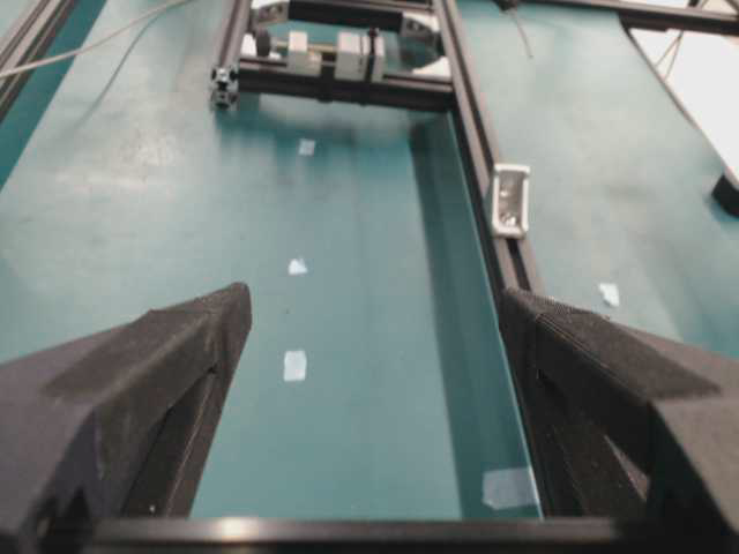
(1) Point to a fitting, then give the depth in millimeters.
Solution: (510, 200), 399 millimetres
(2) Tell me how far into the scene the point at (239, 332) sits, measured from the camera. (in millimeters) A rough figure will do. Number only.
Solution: 157
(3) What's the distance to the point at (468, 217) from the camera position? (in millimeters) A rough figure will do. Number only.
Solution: 459
